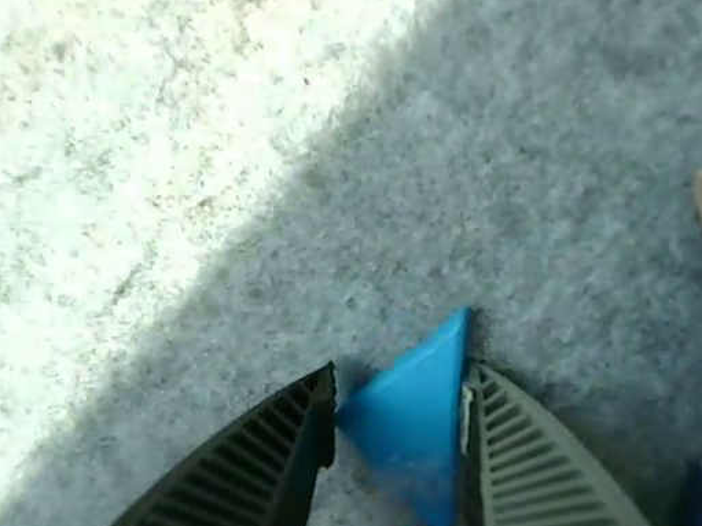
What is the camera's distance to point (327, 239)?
12.6cm

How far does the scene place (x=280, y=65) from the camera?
0.391ft

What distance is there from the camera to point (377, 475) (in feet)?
0.447

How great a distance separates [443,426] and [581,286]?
40mm

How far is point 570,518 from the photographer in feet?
0.273

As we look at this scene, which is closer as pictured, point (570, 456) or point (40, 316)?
point (570, 456)

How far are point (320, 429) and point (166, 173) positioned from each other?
0.059m

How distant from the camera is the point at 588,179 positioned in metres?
0.116

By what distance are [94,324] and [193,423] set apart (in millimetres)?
31

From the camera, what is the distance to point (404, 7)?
0.113 meters

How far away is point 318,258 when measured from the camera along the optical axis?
0.127 m

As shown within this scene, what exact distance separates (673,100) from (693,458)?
73 mm

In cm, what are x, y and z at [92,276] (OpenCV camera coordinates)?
(-5.5, 0.3, 13.5)

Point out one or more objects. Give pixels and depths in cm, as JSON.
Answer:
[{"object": "light blue triangle", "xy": [414, 426], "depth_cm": 12.9}]

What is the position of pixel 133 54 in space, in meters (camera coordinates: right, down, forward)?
(-0.041, -0.040, 0.123)

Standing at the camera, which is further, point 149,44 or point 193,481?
point 149,44

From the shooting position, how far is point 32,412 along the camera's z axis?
5.75 inches
